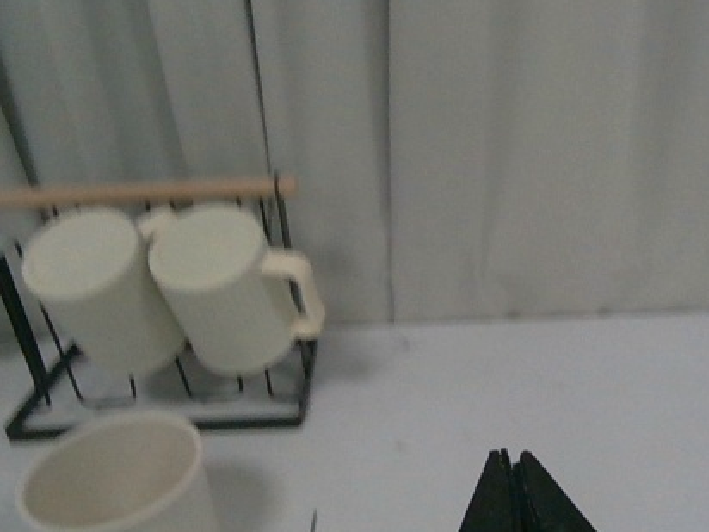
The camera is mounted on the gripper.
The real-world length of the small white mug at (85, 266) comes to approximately 11.8 cm.
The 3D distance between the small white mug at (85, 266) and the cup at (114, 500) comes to 14.6 cm.
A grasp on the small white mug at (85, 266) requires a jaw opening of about 6.8 cm.
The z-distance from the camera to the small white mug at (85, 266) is 43.0 cm.
